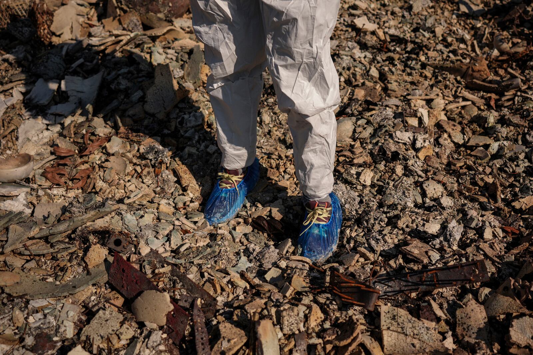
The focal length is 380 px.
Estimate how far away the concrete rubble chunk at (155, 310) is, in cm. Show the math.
Edges: (131, 307), (174, 307)
Physical size: about 23.2 cm
Apparent size = 174 - 131 = 43 px
Depth = focal length * physical size / apparent size = 380 * 23.2 / 43 = 205.0 cm
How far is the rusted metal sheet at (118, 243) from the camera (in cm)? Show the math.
Edges: (109, 238), (132, 250)
Physical size: about 16.9 cm
Apparent size = sqrt((132 - 109)^2 + (250 - 238)^2) = 26 px
Depth = focal length * physical size / apparent size = 380 * 16.9 / 26 = 247.0 cm
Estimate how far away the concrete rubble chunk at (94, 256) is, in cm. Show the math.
Edges: (102, 247), (88, 267)
Physical size: about 15.6 cm
Apparent size = sqrt((102 - 88)^2 + (267 - 247)^2) = 24 px
Depth = focal length * physical size / apparent size = 380 * 15.6 / 24 = 247.0 cm
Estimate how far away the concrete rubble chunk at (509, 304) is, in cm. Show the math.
Edges: (486, 313), (528, 310)
Physical size: about 22.7 cm
Apparent size = sqrt((528 - 486)^2 + (313 - 310)^2) = 42 px
Depth = focal length * physical size / apparent size = 380 * 22.7 / 42 = 205.4 cm
